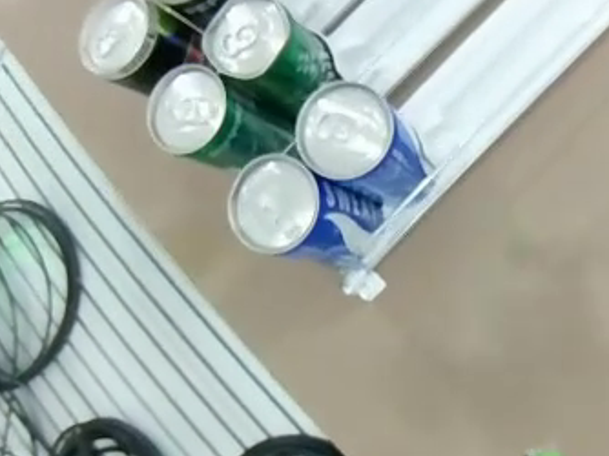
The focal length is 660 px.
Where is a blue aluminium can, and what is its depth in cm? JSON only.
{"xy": [352, 137], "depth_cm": 32.0}
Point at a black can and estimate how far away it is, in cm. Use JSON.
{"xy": [134, 41], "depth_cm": 34.5}
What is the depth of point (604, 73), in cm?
42.5
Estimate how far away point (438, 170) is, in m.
0.444
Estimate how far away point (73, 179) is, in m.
0.696
